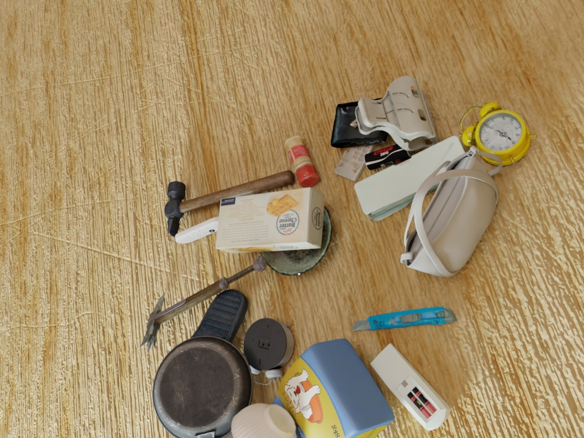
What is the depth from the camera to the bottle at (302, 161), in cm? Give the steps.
Edge pixels: (290, 137), (312, 186)
Actual size across the line of sight: about 10.8 cm
Size in pixels = sqrt((312 - 290)^2 + (186 - 137)^2) = 54 px
Focal length: about 560 px
Depth = focal length * actual size / size in pixels = 560 * 10.8 / 54 = 112.0 cm
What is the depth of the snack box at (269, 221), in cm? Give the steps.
Edge pixels: (217, 223), (323, 218)
Actual size across the line of sight: about 19.9 cm
Size in pixels = sqrt((323 - 217)^2 + (223 - 218)^2) = 106 px
Depth = focal length * actual size / size in pixels = 560 * 19.9 / 106 = 105.1 cm
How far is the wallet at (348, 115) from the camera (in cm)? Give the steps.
Edge pixels: (331, 134), (387, 134)
Actual size across the line of sight: about 10.6 cm
Size in pixels = 387 - 331 = 56 px
Depth = focal length * actual size / size in pixels = 560 * 10.6 / 56 = 106.0 cm
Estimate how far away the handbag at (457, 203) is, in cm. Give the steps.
Edge pixels: (476, 147), (424, 273)
Actual size across the line of sight: about 20.2 cm
Size in pixels = sqrt((476 - 424)^2 + (273 - 147)^2) = 136 px
Depth = focal length * actual size / size in pixels = 560 * 20.2 / 136 = 83.2 cm
